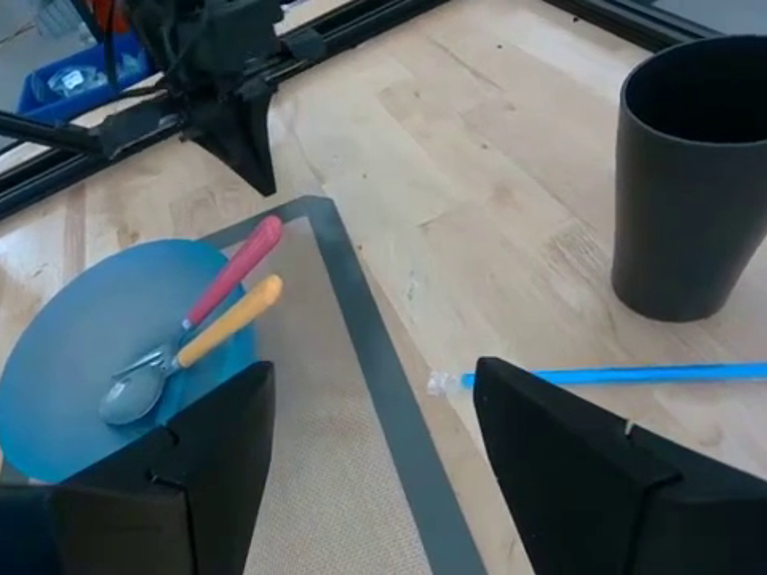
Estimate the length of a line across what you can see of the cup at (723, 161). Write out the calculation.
Physical size ~ 13.5 cm
Endpoints: (718, 309), (728, 38)
Size in the image = sqrt((728 - 718)**2 + (309 - 38)**2) = 271 px
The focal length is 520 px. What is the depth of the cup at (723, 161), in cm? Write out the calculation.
Depth = focal length * physical size / size in the image = 520 * 13.5 / 271 = 25.9 cm
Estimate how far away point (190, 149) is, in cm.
57.3
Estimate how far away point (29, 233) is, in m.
0.570
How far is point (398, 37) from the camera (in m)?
0.585
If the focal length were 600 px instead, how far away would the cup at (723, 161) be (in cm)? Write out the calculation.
Depth = focal length * physical size / size in the image = 600 * 13.5 / 271 = 29.9 cm
